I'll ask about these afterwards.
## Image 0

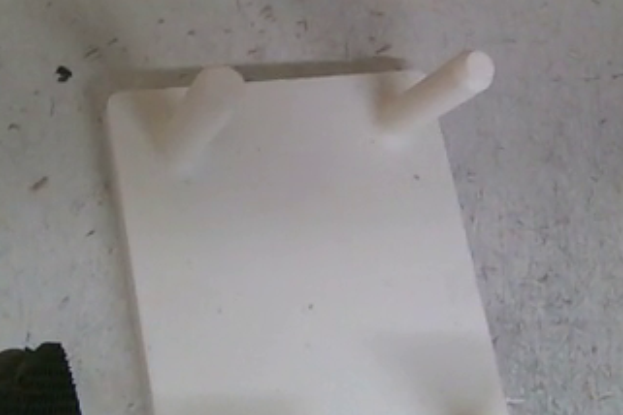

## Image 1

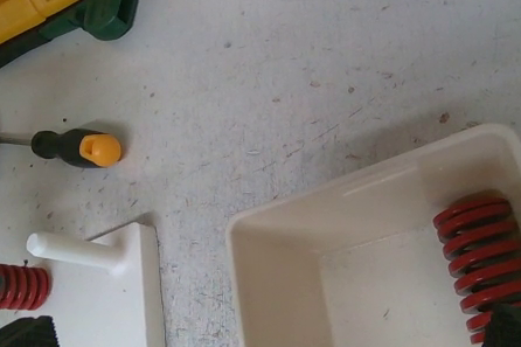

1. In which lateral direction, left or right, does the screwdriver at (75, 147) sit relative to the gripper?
Left.
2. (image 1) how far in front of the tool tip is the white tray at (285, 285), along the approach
8.4 cm.
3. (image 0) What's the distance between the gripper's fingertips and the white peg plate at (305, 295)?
15.8 cm.
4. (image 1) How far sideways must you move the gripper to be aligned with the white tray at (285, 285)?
Right 0.9 cm.
